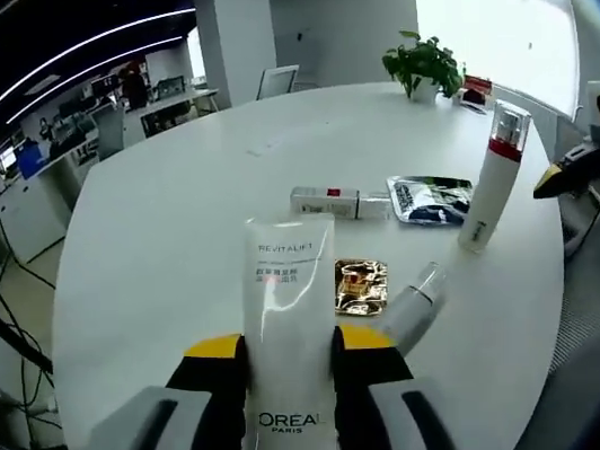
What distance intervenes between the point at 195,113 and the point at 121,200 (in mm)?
2938

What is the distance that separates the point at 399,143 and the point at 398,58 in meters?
0.65

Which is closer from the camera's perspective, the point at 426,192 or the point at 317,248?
the point at 317,248

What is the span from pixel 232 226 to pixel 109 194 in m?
0.39

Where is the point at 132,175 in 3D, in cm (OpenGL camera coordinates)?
(-42.6, 12.6, -48.9)

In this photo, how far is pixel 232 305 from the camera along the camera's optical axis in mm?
207

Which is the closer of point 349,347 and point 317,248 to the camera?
point 349,347

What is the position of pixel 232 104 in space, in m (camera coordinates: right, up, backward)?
(-0.766, 1.405, -2.439)

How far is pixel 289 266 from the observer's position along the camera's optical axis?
0.376 ft

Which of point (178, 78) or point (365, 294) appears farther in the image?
point (178, 78)

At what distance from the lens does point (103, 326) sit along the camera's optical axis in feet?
0.58

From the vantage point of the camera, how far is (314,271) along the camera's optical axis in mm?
115

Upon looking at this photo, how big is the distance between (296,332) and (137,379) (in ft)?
0.56

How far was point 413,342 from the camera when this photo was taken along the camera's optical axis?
0.16 m

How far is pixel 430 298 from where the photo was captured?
0.16m

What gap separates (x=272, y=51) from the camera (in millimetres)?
2397

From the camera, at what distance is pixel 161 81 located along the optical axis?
2.57m

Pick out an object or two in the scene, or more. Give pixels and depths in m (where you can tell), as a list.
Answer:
- potted green plant (424, 64): 0.709 m
- round white bench (168, 232): 0.296 m
- dark printed sachet (430, 199): 0.300 m
- crinkled gold foil sachet (360, 287): 0.211 m
- clear cap (432, 279)
- red label (333, 192): 0.284 m
